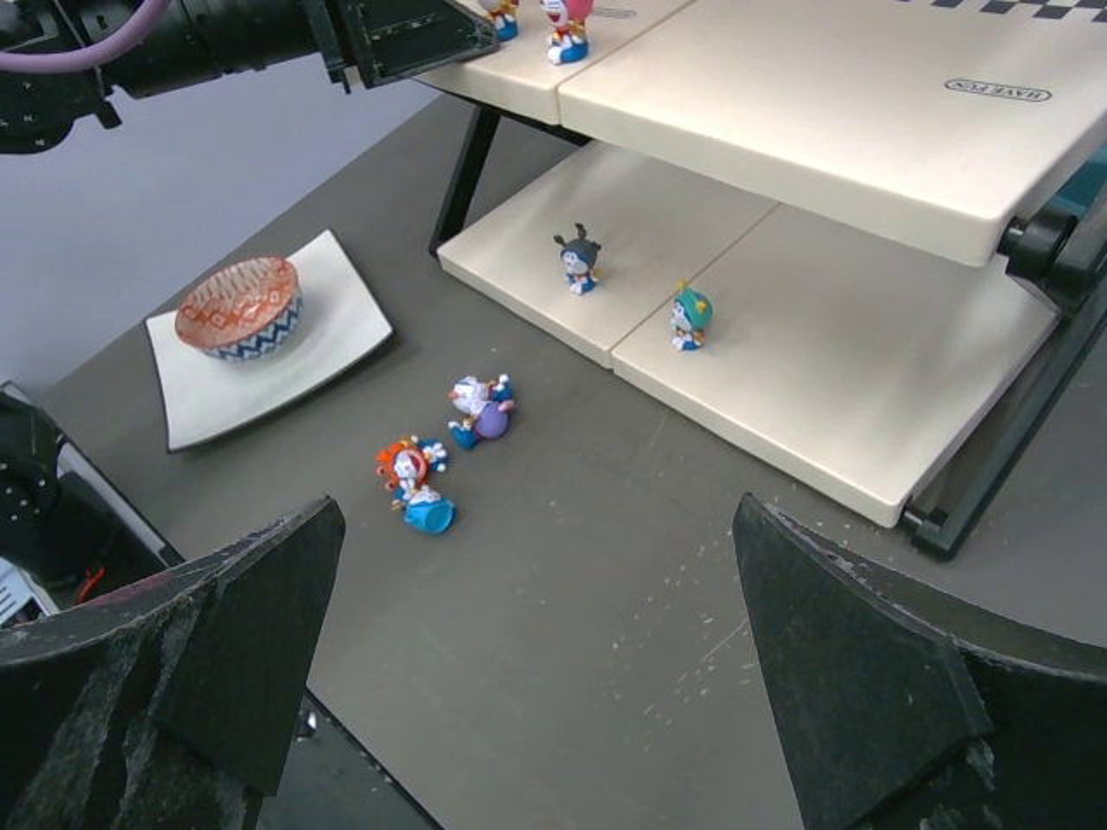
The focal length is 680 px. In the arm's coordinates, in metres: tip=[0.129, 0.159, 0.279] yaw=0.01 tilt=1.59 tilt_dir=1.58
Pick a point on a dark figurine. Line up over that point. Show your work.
Dark figurine: pixel (582, 260)
Where the gripper would land: (654, 795)
Offset right in the image ≈ -0.013 m
Offset up in the image ≈ 0.368 m
Image right, in the arm's axes = (cos(yaw), sin(yaw)) = (cos(0.01), sin(0.01)) = (1.000, 0.010)
Image up, in the arm's axes = (-sin(yaw), cos(yaw)) = (-0.010, 1.000)
Move = offset right × image right + offset up × image up = -0.013 × (1.000, 0.010) + 0.368 × (-0.010, 1.000) = (-0.017, 0.368) m
Target = tip + move = (0.129, 0.159) + (-0.017, 0.368) = (0.112, 0.527) m
Distance to move = √((-0.017)² + 0.368²) = 0.368 m
Lined up before the move (within 0.02 m)? 0.368 ≥ 0.02, so no
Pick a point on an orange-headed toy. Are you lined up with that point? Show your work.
Orange-headed toy: pixel (412, 472)
Where the gripper would land: (654, 795)
Offset right in the image ≈ -0.153 m
Offset up in the image ≈ 0.214 m
Image right, in the arm's axes = (cos(yaw), sin(yaw)) = (cos(0.01), sin(0.01)) = (1.000, 0.010)
Image up, in the arm's axes = (-sin(yaw), cos(yaw)) = (-0.010, 1.000)
Move = offset right × image right + offset up × image up = -0.153 × (1.000, 0.010) + 0.214 × (-0.010, 1.000) = (-0.155, 0.212) m
Target = tip + move = (0.129, 0.159) + (-0.155, 0.212) = (-0.026, 0.371) m
Distance to move = √((-0.155)² + 0.212²) = 0.263 m
Lined up (within 0.02 m)? 0.263 ≥ 0.02, so no
